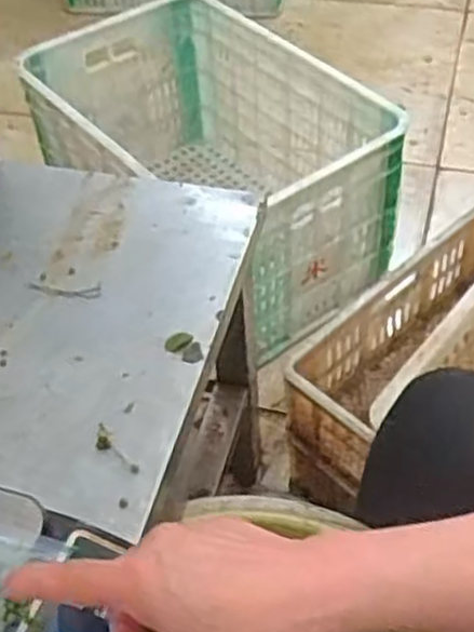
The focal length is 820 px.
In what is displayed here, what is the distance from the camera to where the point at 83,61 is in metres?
1.393

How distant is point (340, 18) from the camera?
202.6 cm

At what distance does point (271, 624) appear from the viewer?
0.355m

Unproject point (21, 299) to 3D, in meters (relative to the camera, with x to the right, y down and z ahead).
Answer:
(-0.181, -0.013, 0.702)

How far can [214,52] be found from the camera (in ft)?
4.819

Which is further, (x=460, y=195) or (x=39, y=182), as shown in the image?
(x=460, y=195)

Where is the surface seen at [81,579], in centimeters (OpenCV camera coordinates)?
(-7.5, 12.8, 40.1)

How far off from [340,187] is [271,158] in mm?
400

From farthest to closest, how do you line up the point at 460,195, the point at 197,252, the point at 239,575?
the point at 460,195 > the point at 197,252 > the point at 239,575

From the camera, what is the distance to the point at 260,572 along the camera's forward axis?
0.364 m

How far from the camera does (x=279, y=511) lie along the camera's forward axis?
25.46 inches

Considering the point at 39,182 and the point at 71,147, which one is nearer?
the point at 39,182

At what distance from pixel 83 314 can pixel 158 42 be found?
931 millimetres

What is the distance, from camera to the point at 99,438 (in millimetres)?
583

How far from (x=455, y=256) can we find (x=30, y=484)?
27.17 inches

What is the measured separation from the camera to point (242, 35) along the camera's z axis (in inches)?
54.15

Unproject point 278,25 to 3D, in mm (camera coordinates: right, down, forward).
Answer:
(102, -707, 2024)

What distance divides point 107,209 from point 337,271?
0.549 metres

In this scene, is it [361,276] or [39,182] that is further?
[361,276]

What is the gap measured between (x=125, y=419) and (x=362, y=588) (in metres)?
0.281

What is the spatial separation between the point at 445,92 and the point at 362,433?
1.124 m

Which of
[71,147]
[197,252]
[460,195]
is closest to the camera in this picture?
[197,252]

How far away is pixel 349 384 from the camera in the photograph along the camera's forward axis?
1027mm
